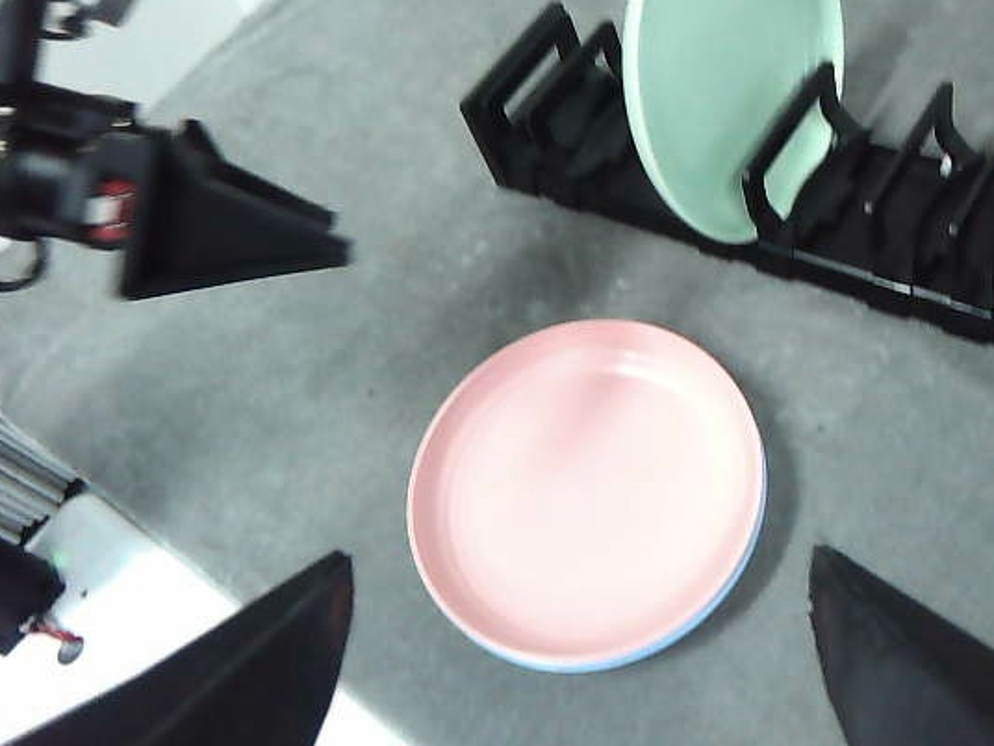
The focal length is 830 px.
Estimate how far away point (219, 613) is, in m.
0.515
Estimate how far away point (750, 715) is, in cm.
39.8
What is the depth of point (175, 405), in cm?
62.5
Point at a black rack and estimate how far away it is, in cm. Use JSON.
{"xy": [963, 240], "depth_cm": 44.2}
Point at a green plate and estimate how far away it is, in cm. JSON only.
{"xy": [733, 12], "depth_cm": 48.8}
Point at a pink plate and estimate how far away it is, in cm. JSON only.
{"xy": [588, 481], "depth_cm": 48.2}
